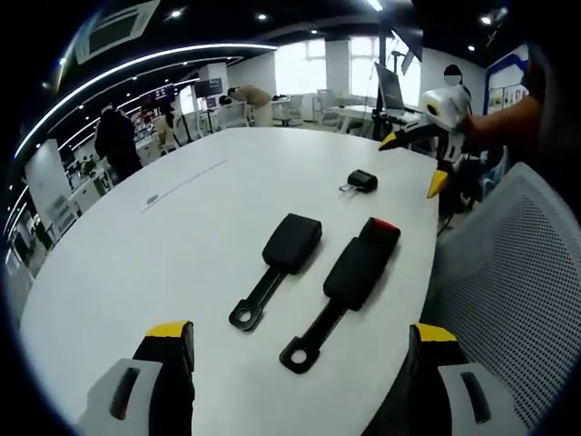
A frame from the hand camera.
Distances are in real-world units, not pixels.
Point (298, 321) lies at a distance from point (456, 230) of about 25.7 centimeters.
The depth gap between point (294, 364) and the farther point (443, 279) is 5.3 centimeters.
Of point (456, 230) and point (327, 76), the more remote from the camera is point (327, 76).
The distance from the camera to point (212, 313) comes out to 18.9 centimeters.
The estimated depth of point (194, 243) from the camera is 27.3 centimeters.
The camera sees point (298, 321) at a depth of 18.3 centimeters.
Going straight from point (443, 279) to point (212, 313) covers 29.4 centimeters.
